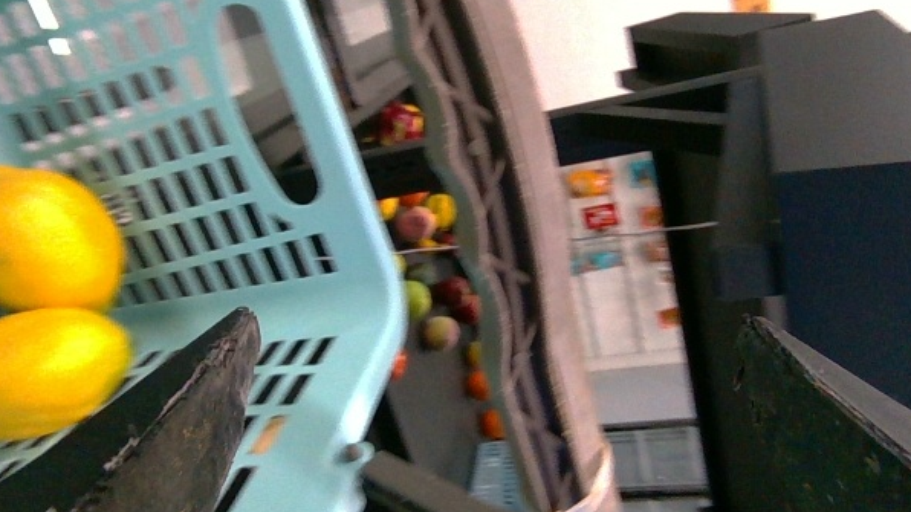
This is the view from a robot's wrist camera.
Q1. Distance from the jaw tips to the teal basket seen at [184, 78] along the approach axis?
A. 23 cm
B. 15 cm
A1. A.

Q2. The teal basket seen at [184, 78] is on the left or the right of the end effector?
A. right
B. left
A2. B.

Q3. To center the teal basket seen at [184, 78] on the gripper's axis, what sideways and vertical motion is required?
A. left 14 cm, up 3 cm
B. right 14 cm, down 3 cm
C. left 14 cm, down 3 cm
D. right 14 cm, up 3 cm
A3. C.

